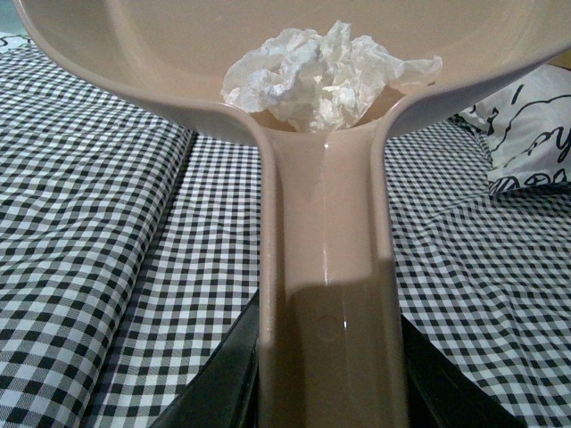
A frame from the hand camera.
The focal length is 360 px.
**Along the viewing direction, how far away is the beige plastic dustpan at 161,61 in mm?**
175

**Find the depth of the trash at 320,77. In mm, please.**
121

**Looking at this photo, what's the depth of point 77,214 in mm?**
461

**From the camera's point of view, is point 225,275 or point 482,195 farther away?**
point 482,195

**Estimate depth: point 513,144. In mm, please.**
791

**Which is farther away in this picture, point 496,157 or point 273,251?**
point 496,157

**Estimate depth: point 409,415. In mm, please.**
72

